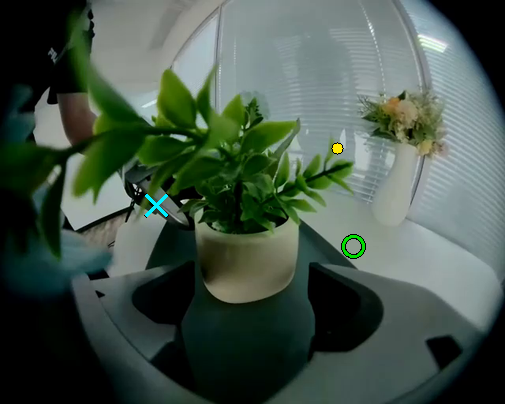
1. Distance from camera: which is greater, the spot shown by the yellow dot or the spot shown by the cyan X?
The spot shown by the yellow dot.
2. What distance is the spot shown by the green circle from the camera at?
About 0.169m.
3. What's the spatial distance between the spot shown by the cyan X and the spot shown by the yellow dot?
About 0.570m.
